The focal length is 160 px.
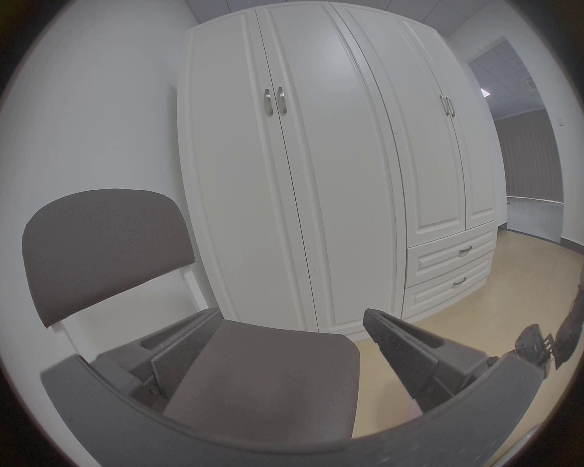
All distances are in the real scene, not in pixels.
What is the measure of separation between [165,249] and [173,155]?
28.20 inches

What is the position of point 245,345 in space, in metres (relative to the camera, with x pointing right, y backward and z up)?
(-0.092, -0.262, -0.216)

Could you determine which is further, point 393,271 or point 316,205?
point 393,271

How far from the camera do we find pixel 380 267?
1.820 ft

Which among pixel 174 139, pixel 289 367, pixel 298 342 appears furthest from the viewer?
pixel 174 139

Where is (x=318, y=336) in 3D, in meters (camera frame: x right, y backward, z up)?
(0.050, -0.263, -0.192)

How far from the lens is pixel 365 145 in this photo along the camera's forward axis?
0.468 m

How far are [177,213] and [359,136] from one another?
602 mm

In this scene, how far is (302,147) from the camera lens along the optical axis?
0.475m

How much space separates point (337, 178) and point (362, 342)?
2.440ft

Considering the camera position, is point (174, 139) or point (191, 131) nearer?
point (191, 131)

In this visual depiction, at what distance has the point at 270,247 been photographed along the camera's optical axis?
54.2 cm

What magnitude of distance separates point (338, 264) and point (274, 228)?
10.37 inches

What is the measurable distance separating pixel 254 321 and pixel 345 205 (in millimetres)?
586

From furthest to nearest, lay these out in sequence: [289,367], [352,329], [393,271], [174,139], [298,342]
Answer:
[174,139] → [352,329] → [393,271] → [298,342] → [289,367]

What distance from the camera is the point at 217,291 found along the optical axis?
580 millimetres

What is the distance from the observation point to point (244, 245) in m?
0.542

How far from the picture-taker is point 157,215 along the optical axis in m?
0.287

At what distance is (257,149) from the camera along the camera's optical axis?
47.7cm

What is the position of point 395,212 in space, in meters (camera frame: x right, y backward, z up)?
(0.378, -0.512, 0.080)

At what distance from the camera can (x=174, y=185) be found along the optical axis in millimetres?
698

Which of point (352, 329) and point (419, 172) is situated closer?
point (419, 172)

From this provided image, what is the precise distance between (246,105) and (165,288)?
0.789 metres
